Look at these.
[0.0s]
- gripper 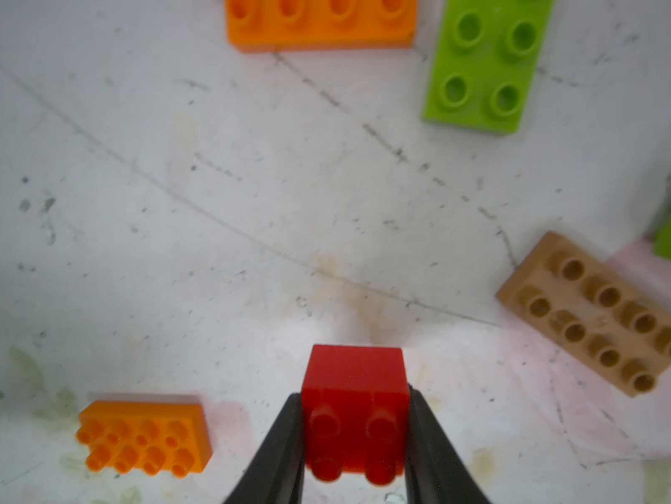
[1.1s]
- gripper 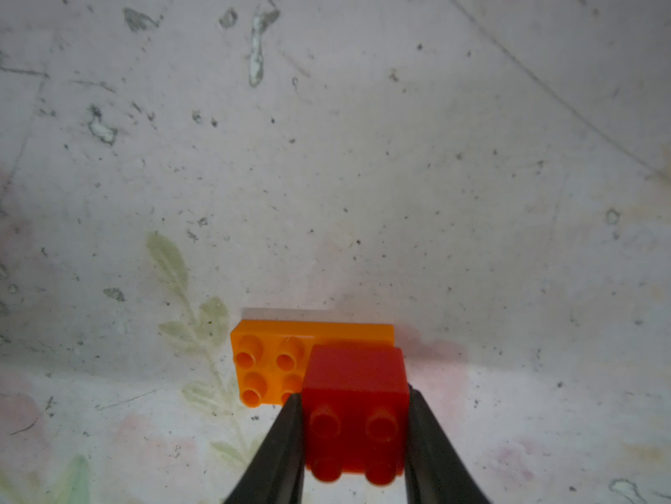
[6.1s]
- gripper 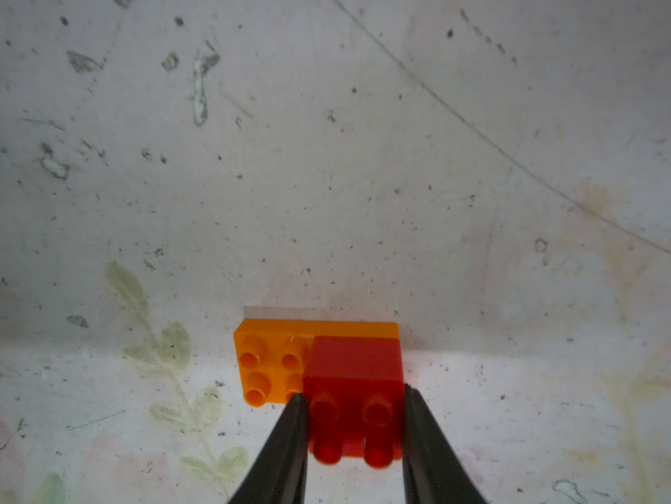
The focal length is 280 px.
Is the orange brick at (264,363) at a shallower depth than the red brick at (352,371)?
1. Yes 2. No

2

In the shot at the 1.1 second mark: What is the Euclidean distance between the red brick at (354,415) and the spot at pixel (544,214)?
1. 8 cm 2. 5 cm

1

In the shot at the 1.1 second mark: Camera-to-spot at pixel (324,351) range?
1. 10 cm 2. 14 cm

1

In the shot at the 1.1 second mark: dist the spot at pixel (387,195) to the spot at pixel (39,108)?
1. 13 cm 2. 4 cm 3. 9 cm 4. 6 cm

1

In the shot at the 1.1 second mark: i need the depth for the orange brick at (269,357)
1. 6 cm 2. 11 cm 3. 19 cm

2

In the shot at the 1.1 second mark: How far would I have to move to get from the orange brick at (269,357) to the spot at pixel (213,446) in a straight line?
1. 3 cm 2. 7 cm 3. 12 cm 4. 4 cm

2

